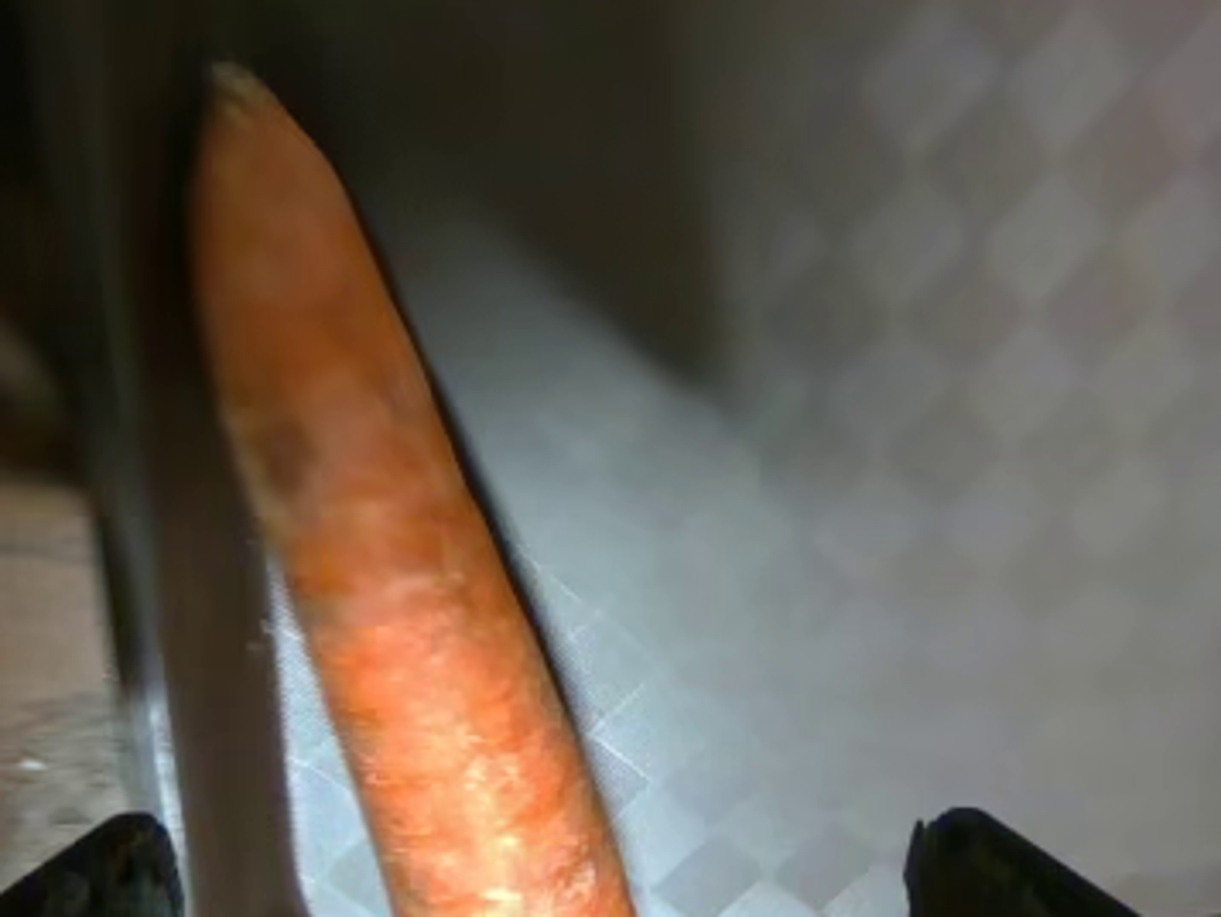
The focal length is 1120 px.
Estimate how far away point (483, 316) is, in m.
0.119
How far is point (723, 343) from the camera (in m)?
0.126
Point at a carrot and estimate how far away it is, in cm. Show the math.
Position in the image: (460, 747)
Edge pixels: (301, 625), (496, 559)
Size in the image = sqrt((496 - 301)**2 + (625 - 559)**2) = 206 px
Real size ~ 2.0 cm
Depth = focal length * real size / size in the image = 1120 * 2.0 / 206 = 10.9 cm
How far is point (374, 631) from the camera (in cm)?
10.7
